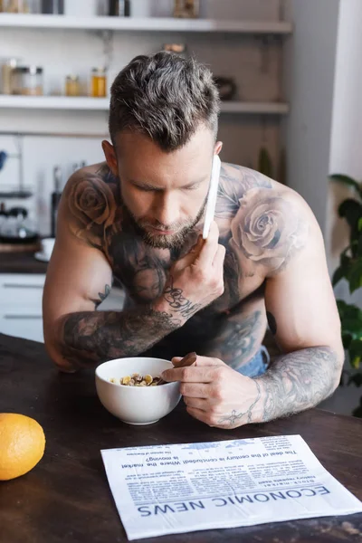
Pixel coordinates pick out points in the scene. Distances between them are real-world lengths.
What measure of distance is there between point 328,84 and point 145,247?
44.0 inches

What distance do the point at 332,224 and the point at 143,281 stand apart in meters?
0.95

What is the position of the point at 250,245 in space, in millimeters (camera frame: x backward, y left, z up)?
(-1293, -138, 51)

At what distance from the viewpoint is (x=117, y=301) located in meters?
2.43

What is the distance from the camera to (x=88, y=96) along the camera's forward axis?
9.04 feet

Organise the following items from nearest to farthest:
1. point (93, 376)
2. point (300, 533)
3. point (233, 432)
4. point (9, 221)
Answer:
point (300, 533)
point (233, 432)
point (93, 376)
point (9, 221)

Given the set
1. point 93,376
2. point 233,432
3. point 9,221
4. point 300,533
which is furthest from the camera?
point 9,221

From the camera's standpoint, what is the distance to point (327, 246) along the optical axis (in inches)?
83.7

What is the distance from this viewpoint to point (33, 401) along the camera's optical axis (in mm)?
1069

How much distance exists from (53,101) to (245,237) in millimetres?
1624

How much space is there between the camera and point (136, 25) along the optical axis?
102 inches

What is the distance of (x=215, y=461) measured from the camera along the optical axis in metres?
0.88

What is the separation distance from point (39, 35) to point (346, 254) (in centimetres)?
164

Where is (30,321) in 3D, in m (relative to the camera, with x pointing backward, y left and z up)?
(-2.46, 0.57, -0.19)

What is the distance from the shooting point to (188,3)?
2656 mm

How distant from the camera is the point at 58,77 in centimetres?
282

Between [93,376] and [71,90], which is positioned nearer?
[93,376]

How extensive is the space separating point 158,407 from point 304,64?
6.06ft

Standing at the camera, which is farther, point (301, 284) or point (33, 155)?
point (33, 155)

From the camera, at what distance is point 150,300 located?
1.38 metres

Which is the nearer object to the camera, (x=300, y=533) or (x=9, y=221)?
(x=300, y=533)

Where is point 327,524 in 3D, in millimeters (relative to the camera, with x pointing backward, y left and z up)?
(-744, -167, -290)

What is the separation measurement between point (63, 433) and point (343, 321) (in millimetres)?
1139
